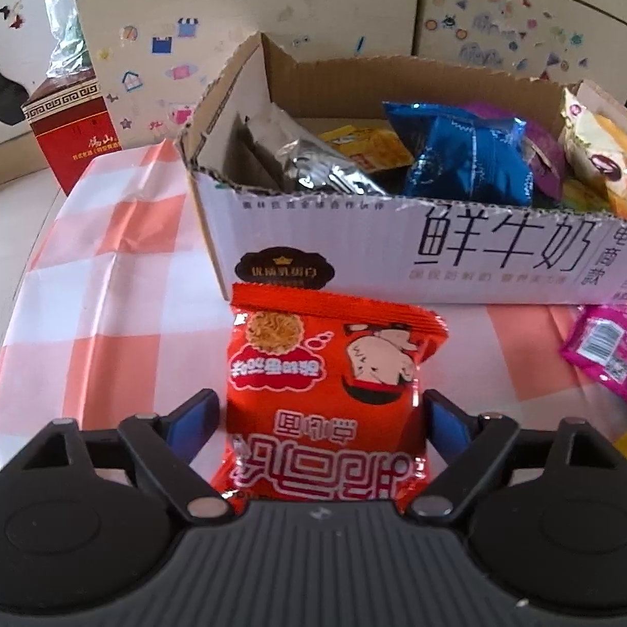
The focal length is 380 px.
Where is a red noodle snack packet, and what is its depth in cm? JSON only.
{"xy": [324, 403], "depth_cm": 12.6}
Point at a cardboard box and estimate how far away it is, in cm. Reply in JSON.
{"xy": [452, 264], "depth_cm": 15.5}
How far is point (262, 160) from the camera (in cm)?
16.1
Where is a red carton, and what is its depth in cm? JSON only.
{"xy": [73, 130], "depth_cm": 42.3}
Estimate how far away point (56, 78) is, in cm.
39.4
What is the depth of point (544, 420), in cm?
14.9
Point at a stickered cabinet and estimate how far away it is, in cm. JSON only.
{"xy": [273, 23], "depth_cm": 22.8}
